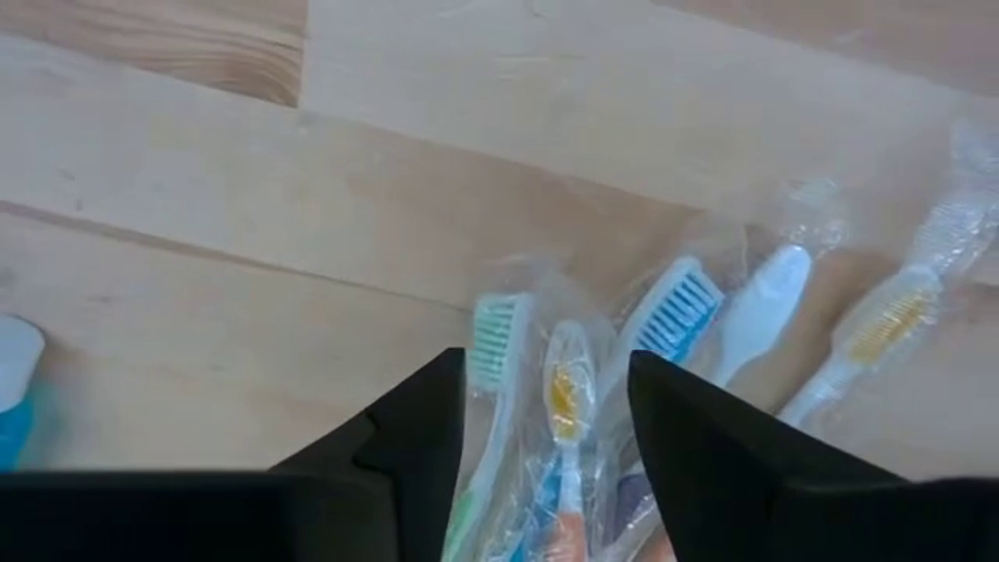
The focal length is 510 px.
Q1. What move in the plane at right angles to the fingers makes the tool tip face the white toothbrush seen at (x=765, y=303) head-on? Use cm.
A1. 6.0 cm to the right, 0.4 cm up.

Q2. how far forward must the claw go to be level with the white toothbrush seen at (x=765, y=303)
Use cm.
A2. 2.7 cm.

